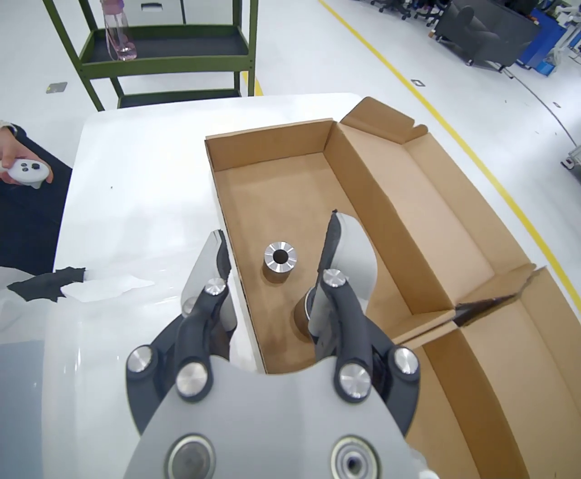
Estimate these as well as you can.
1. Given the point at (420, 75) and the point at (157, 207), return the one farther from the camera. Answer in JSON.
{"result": "point at (420, 75)"}
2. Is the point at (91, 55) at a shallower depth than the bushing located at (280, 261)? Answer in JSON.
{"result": false}
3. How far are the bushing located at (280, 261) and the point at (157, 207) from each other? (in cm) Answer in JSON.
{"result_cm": 21}
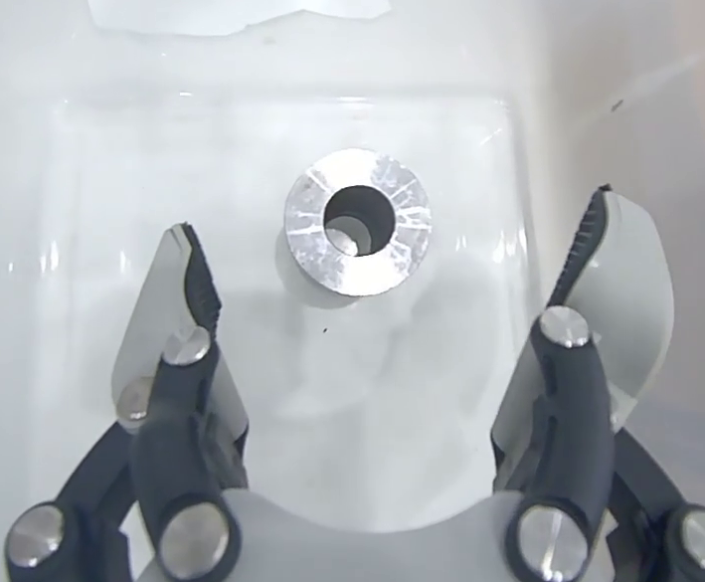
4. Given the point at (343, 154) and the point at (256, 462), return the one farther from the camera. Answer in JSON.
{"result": "point at (256, 462)"}
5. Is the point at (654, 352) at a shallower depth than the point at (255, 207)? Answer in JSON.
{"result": true}
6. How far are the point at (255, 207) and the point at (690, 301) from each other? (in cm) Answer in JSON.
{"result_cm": 13}
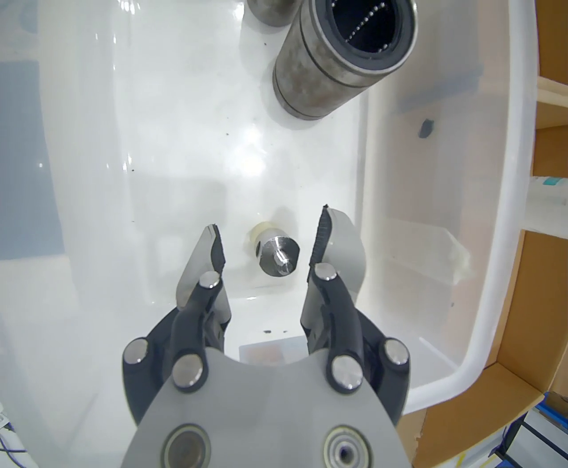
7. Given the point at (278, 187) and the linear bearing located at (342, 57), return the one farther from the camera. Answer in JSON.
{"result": "point at (278, 187)"}
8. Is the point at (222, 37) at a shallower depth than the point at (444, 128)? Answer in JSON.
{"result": false}
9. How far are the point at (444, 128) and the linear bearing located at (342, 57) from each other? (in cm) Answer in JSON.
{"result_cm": 7}
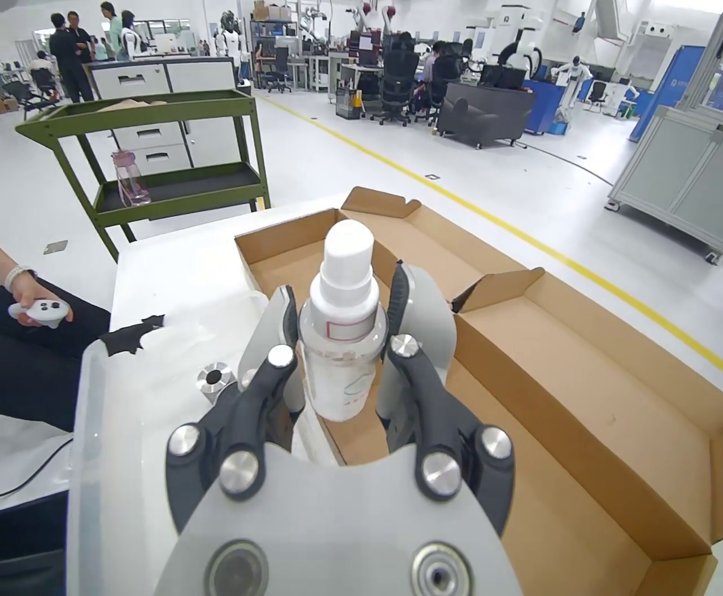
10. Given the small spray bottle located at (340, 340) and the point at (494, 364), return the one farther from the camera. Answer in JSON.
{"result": "point at (494, 364)"}
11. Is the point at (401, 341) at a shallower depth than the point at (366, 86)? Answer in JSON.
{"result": true}
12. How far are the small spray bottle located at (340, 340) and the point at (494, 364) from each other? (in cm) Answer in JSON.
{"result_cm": 30}
